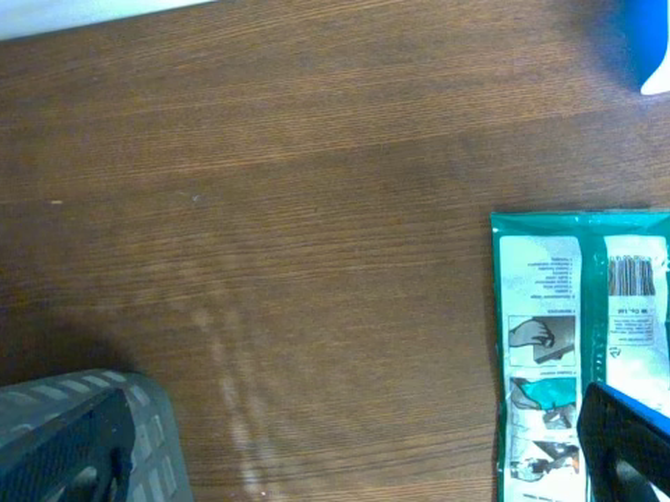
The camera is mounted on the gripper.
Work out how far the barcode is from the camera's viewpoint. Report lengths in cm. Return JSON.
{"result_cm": 34.5}
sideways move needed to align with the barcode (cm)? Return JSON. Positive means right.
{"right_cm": 20.9}
